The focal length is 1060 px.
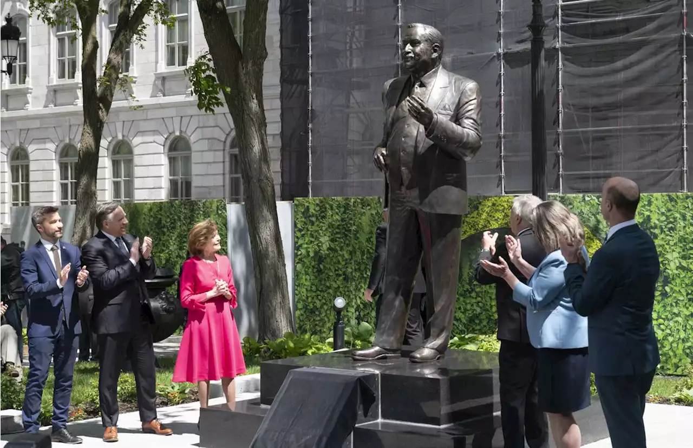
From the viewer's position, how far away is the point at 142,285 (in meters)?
9.32

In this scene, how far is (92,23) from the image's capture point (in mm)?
19062

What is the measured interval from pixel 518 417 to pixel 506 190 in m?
14.7

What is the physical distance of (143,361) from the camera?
9.32 metres

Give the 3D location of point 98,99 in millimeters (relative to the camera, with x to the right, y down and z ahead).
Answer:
(-4326, -2165, 18594)

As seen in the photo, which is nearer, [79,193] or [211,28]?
[211,28]

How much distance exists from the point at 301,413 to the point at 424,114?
2.20 m

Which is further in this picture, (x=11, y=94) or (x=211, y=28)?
(x=11, y=94)

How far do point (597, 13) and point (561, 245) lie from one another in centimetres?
1562

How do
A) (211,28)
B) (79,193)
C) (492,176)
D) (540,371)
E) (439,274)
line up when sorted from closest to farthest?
(540,371)
(439,274)
(211,28)
(79,193)
(492,176)

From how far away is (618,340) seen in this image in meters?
5.70

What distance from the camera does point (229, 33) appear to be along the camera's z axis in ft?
49.7

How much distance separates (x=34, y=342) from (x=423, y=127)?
3688mm

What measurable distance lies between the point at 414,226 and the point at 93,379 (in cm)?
652

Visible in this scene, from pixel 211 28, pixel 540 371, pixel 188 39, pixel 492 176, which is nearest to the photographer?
pixel 540 371

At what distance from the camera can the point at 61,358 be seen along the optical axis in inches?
354

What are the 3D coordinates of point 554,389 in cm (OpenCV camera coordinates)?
(127, 101, 650)

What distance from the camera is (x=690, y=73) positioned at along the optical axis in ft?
64.3

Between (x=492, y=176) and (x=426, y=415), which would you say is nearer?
(x=426, y=415)

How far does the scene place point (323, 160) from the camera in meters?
23.8

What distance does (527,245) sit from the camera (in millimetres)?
7137

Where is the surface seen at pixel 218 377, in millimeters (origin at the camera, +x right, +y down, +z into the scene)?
(-1099, 1321, 9180)

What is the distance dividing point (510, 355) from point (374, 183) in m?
15.7
